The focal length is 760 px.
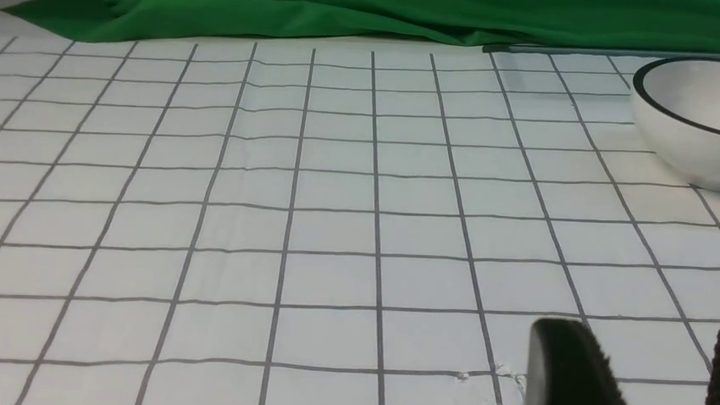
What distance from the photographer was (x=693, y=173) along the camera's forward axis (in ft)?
1.42

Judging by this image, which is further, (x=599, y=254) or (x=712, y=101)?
(x=712, y=101)

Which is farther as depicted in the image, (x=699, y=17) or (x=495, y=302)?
(x=699, y=17)

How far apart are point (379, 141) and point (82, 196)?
0.18 metres

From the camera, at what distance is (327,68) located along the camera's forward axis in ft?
1.91

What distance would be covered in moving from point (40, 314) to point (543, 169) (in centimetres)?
28.8

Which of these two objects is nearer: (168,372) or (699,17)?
(168,372)

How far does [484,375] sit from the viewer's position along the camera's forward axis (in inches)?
12.62

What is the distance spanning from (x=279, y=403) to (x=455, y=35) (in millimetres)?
410

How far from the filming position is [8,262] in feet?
1.22

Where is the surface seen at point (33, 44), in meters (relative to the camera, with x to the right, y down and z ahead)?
(-0.255, -0.124, 0.599)

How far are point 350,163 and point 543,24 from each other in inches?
10.12

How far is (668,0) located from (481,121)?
21.8 centimetres

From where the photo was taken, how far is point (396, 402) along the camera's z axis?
307 mm

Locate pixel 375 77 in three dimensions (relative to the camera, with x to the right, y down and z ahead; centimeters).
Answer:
(1.2, -9.4, 56.9)

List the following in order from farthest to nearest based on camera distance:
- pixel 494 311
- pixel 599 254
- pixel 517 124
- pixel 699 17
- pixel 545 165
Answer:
pixel 699 17 → pixel 517 124 → pixel 545 165 → pixel 599 254 → pixel 494 311

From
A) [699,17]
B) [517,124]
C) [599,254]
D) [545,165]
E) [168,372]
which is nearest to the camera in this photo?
[168,372]

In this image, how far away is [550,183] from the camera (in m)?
0.45

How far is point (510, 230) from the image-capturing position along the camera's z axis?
16.10 inches

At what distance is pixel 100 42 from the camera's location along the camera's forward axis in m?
0.61

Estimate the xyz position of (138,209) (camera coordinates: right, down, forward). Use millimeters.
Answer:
(-119, 4, 414)

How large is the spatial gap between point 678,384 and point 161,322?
222 mm

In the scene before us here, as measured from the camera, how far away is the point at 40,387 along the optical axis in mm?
308
